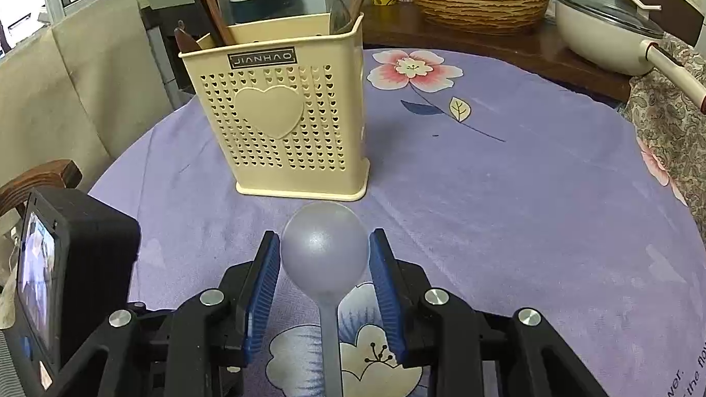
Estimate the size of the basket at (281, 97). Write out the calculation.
Physical span ≈ 16.6 cm
Edges: (270, 20), (277, 195)
Span in the image = √((277 − 270)² + (195 − 20)²) = 175 px
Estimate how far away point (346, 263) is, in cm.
11.7
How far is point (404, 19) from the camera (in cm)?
77.2
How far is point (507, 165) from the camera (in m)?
0.289
